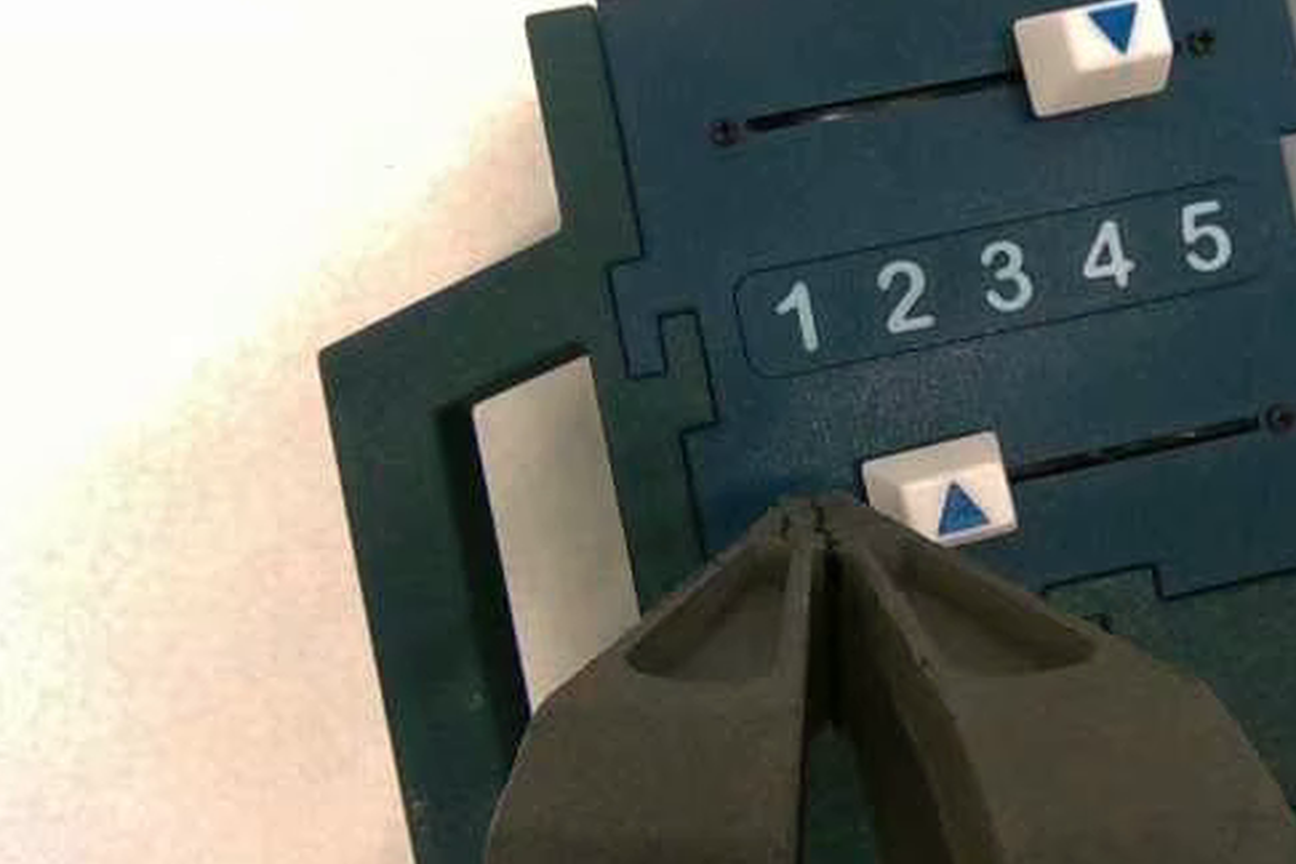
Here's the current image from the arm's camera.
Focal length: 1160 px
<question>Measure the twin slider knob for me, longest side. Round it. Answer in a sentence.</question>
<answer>It measures roughly 2 cm.</answer>
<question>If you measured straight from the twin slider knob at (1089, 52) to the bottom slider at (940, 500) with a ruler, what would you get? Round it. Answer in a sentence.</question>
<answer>They're about 6 cm apart.</answer>
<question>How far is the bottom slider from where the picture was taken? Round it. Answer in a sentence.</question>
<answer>The camera is 15 cm from the bottom slider.</answer>
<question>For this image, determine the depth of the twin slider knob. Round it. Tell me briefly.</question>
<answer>15 cm, roughly.</answer>
